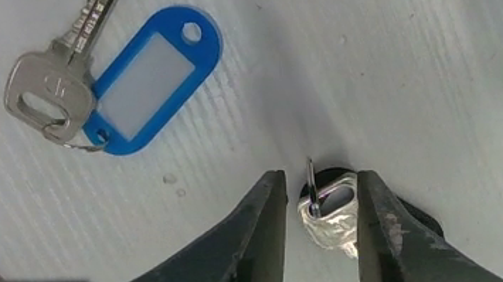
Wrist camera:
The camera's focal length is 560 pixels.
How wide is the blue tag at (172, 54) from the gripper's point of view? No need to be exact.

0.02 metres.

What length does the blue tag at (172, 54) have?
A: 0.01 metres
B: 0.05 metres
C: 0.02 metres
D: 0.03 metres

B

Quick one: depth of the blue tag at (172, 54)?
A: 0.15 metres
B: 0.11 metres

A

